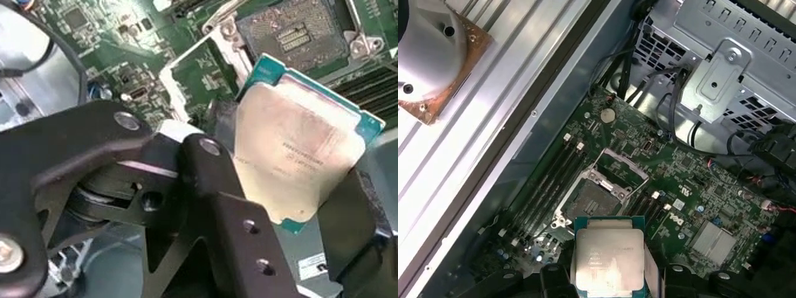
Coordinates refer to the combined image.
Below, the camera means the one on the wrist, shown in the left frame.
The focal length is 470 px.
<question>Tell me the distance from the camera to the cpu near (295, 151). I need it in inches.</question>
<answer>I'd estimate 5.6 in.</answer>
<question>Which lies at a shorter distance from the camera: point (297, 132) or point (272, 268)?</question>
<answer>Point (272, 268) is the nearer one.</answer>
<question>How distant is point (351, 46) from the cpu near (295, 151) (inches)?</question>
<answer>Roughly 7.1 in.</answer>
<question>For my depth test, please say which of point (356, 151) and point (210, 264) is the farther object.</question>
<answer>Point (356, 151), by depth.</answer>
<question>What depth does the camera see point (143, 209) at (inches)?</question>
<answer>I'd say 4.2 in.</answer>
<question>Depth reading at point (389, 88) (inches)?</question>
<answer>Approximately 12.1 in.</answer>
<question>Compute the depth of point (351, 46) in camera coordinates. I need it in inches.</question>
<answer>The depth is 11.7 in.</answer>
